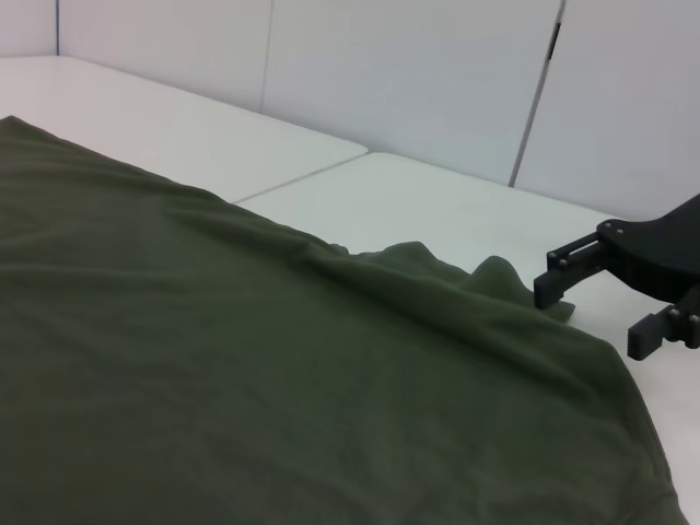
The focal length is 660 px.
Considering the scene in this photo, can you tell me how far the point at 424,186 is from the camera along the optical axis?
74.0 centimetres

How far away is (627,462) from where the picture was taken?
0.345m

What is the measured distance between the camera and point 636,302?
0.538m

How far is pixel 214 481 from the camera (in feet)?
0.975

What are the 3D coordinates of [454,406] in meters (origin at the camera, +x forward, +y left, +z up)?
(0.368, -0.062, -0.078)

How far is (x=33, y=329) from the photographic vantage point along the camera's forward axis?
0.376m

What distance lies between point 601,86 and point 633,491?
0.503 m

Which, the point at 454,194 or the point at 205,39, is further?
the point at 205,39

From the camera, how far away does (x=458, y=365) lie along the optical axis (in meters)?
0.406

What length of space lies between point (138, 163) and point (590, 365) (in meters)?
0.453

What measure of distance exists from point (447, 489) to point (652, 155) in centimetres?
53.4

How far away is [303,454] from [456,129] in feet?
1.849

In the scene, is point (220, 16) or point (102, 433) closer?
point (102, 433)

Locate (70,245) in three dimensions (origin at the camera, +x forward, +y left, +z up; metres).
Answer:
(0.473, 0.191, 0.014)

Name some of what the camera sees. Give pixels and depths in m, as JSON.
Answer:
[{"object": "shirt", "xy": [273, 372], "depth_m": 0.375}]

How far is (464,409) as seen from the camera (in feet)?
1.206

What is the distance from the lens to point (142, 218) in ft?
1.752

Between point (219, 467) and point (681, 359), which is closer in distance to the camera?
point (219, 467)
